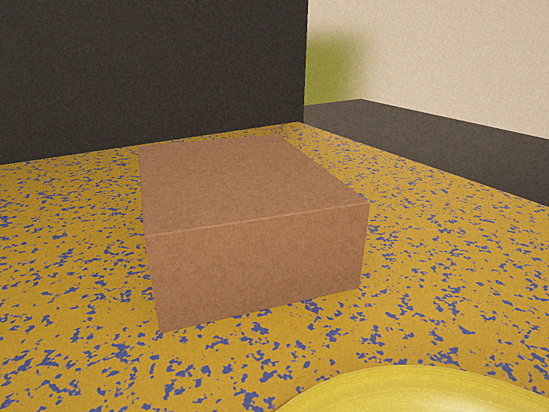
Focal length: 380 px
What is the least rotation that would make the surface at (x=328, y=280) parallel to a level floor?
90°.
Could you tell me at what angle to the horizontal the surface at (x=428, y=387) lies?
46°.
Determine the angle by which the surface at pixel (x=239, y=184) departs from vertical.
90°.
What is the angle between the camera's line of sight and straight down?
64°.
